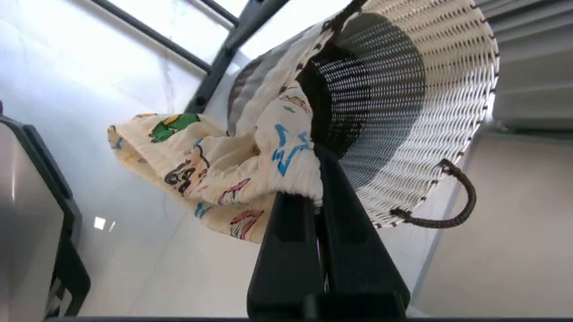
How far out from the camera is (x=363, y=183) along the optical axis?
2.008ft

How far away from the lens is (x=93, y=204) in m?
0.66

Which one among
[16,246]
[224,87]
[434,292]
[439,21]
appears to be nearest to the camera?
[16,246]

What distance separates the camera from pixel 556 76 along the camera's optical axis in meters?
0.92

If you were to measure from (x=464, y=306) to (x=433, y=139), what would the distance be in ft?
2.56

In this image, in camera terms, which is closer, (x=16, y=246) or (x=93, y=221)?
(x=16, y=246)

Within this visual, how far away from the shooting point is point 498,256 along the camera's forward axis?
1008 millimetres

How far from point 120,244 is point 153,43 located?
48.5 cm

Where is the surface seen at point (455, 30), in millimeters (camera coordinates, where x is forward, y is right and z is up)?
(552, 325, 251)

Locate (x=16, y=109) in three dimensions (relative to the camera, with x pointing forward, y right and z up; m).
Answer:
(0.580, -0.542, 0.105)

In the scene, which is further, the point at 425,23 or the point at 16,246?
the point at 425,23

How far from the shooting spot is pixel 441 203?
117.3 centimetres

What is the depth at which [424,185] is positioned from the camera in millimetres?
505

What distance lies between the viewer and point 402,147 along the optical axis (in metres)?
0.63

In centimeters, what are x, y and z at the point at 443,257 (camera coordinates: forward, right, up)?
(114.0, 62.3, -37.6)

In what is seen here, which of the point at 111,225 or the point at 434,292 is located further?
the point at 434,292

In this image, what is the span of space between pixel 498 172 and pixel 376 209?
0.90 meters

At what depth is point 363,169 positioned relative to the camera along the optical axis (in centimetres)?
65.9

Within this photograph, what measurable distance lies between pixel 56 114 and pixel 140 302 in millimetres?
494

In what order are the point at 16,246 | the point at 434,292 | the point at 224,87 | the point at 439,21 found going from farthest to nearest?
1. the point at 434,292
2. the point at 224,87
3. the point at 439,21
4. the point at 16,246

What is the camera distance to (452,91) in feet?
2.01

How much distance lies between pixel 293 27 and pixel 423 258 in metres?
0.99

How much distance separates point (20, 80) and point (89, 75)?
0.12 m
